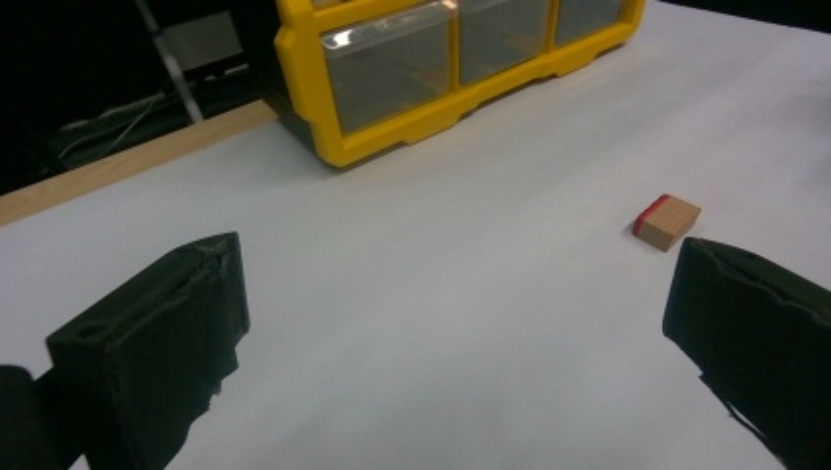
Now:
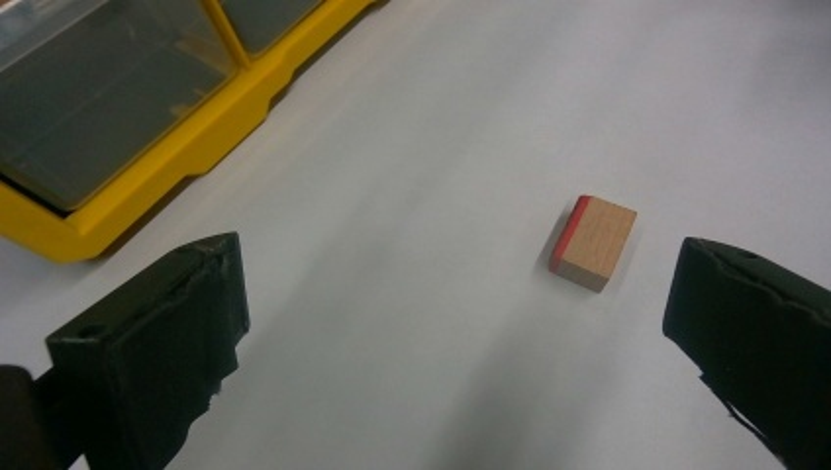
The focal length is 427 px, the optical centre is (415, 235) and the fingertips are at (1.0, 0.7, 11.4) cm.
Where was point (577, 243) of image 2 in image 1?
[656, 214]
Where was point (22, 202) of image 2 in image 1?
[335, 117]
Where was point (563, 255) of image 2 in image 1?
[645, 219]
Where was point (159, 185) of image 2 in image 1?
[387, 139]
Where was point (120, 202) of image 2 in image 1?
[367, 140]
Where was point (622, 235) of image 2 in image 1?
[688, 217]
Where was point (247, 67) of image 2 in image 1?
[456, 91]
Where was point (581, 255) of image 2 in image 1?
[657, 220]
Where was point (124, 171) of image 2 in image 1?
[372, 125]
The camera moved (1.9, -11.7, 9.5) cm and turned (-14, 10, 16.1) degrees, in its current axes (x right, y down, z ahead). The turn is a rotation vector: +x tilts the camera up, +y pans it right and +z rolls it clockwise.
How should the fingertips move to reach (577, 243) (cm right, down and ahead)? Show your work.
Same point in image 1: (656, 214)
Lens distortion: small
Corrected for the turn = (656, 214) rotated by (14, -10, -16.1) degrees = (548, 57)
Disparity in y = 57 - 243 = -186 px
Pixels from centre = 57 - 235 = -178 px
Depth = (focal length * move down - pixels from centre * move ahead) / disparity = (427 * (-11.7) - (-178) * 9.5) / (-186) = (-4995.9 - (-1691)) / (-186) = -3304.9 / (-186) = 17.8 cm
Right of the camera = (x - centre x) * depth / focal length = (577 - 415) * 17.8 / 427 = 6.8 cm
Down from the camera = (y - centre y) * depth / focal length = (243 - 235) * 17.8 / 427 = 0.3 cm
From the fingertips = (right, down, depth) - fingertips = (6.8, 0.3, 17.8) - (1.0, 0.7, 11.4) = (5.8, -0.4, 6.4) cm
If I closed now, would that point be between the fingertips? no
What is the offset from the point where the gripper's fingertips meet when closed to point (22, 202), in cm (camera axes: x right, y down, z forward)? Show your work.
Same point in image 1: (335, 117)
Lens distortion: small
Corrected for the turn = (335, 117) rotated by (14, -10, -16.1) degrees = (191, 28)
Disparity in y = 28 - 202 = -174 px
Pixels from centre = 28 - 235 = -207 px
Depth = (focal length * move down - pixels from centre * move ahead) / disparity = (427 * (-11.7) - (-207) * 9.5) / (-174) = (-4995.9 - (-1966.5)) / (-174) = -3029.4 / (-174) = 17.4 cm
Right of the camera: about -16.2 cm
Down from the camera: about -1.4 cm
From the fingertips = (right, down, depth) - fingertips = (-16.2, -1.4, 17.4) - (1.0, 0.7, 11.4) = (-17.2, -2.1, 6.0) cm
If I closed now, would that point be between the fingertips? no
